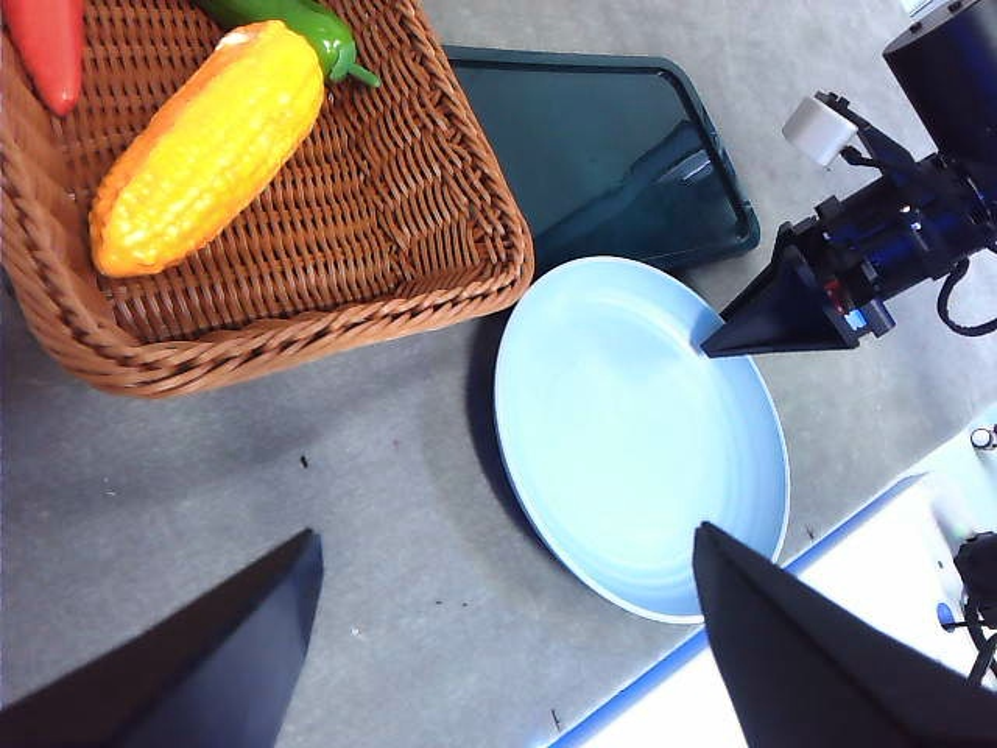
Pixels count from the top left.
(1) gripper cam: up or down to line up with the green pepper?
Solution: up
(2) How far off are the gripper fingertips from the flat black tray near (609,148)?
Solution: roughly 0.405 meters
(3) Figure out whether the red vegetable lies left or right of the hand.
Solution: left
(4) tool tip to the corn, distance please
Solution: roughly 0.214 meters
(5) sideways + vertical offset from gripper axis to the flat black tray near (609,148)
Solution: 0.066 meters to the right, 0.047 meters up
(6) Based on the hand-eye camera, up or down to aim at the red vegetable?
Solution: up
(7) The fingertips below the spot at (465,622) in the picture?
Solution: no
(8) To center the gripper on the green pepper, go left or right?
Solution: left
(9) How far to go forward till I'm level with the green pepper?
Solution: roughly 0.250 meters
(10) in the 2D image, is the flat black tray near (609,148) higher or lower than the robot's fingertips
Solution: higher
